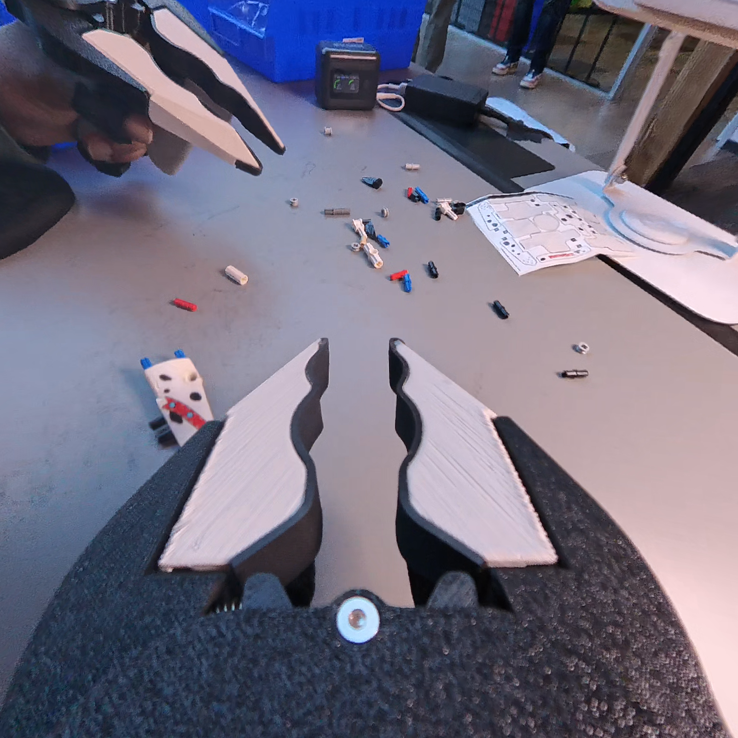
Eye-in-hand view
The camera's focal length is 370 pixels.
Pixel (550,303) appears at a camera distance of 0.295 metres.
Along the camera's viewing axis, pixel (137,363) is 0.213 metres out.
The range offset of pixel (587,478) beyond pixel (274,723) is 0.161 metres.
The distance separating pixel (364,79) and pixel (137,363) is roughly 0.463 metres.
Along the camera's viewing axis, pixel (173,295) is 0.251 metres out.
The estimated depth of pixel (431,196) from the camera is 0.382 metres.
